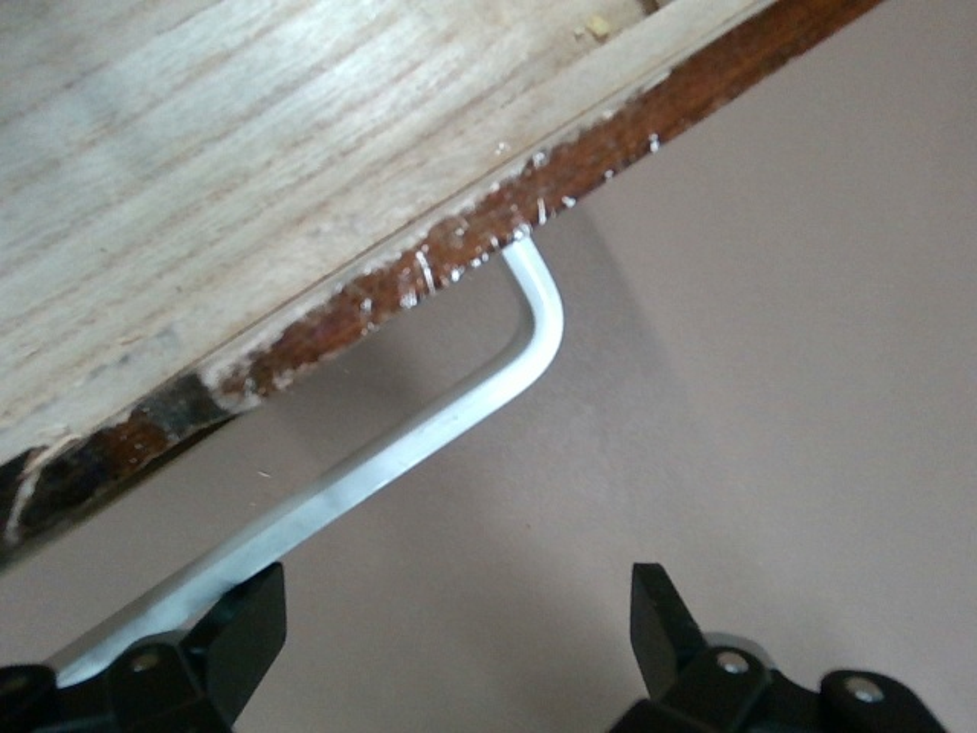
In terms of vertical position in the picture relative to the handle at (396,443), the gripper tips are further down.
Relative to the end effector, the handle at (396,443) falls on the left.
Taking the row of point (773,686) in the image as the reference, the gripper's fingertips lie above it.
